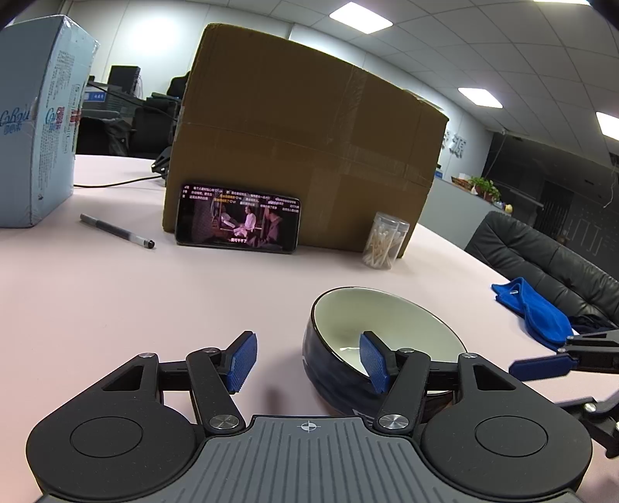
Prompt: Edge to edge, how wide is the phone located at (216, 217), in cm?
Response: 7.5

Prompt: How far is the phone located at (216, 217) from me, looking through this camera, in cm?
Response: 34.2

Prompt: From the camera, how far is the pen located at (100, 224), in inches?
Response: 11.9

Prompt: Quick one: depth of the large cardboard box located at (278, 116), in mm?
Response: 332

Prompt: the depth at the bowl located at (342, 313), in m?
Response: 0.211

